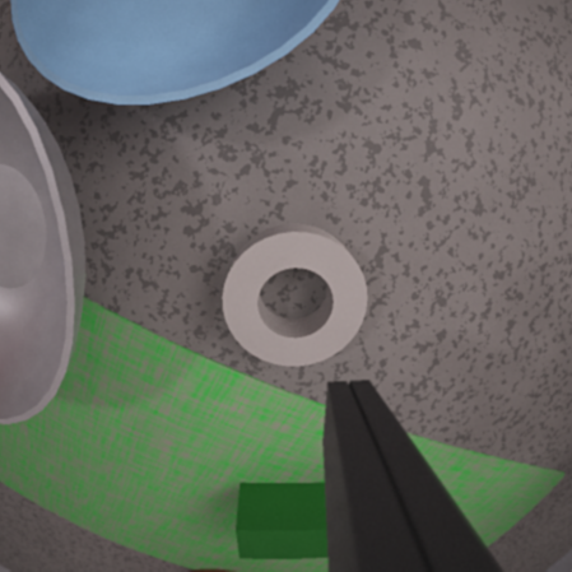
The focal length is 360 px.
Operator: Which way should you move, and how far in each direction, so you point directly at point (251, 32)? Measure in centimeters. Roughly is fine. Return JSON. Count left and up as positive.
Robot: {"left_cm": 3, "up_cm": 11}
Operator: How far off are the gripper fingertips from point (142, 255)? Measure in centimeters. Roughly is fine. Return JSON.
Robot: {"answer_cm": 12}
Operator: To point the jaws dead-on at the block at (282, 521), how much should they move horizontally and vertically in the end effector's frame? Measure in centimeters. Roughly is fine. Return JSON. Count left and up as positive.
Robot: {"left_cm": 1, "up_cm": -14}
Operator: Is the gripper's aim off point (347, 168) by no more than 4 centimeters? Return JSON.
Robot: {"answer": false}
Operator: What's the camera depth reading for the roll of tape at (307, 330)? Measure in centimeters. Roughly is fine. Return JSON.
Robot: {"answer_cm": 16}
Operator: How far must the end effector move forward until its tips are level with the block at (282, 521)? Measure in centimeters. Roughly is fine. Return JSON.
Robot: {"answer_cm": 6}
